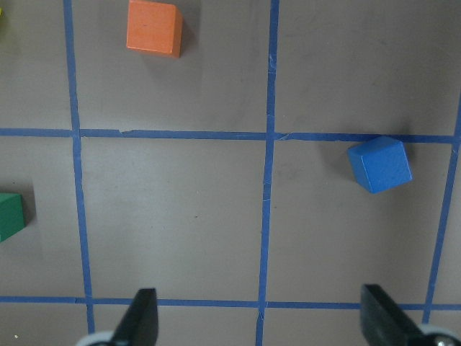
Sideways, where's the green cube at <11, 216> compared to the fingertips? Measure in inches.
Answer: 11.5 in left.
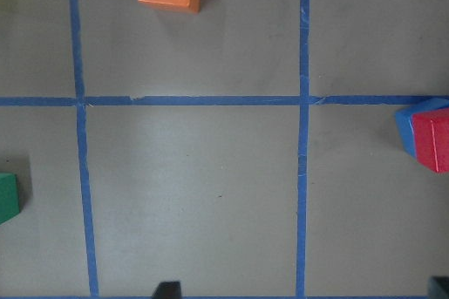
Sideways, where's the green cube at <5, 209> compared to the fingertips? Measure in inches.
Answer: 11.9 in left.
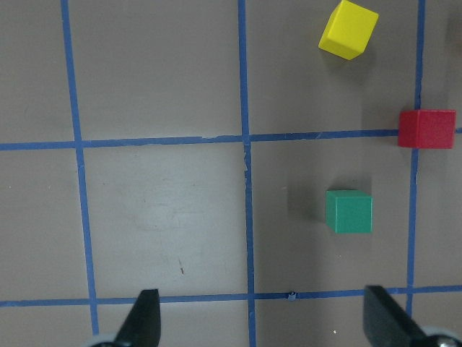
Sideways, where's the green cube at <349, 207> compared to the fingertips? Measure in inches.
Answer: 5.4 in right.
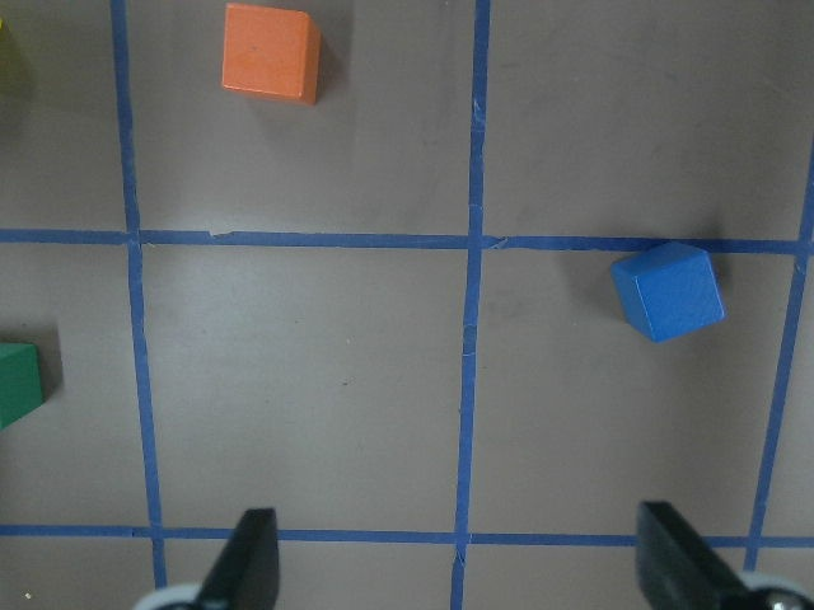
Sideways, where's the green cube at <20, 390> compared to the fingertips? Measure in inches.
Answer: 11.5 in left.
